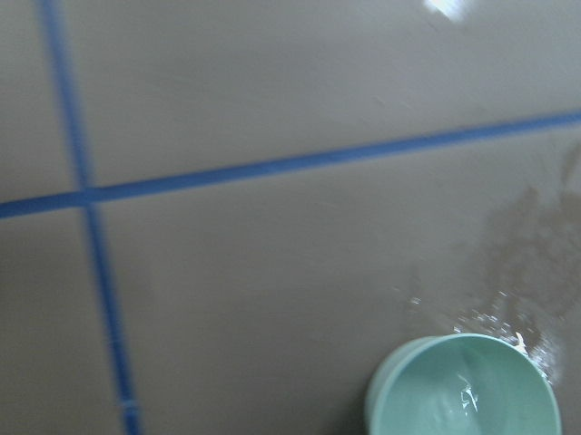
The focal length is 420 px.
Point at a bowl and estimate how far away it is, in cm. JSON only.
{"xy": [457, 384], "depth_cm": 30.1}
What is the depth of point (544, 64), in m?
0.335
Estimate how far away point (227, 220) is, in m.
0.295
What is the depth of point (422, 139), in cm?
31.7
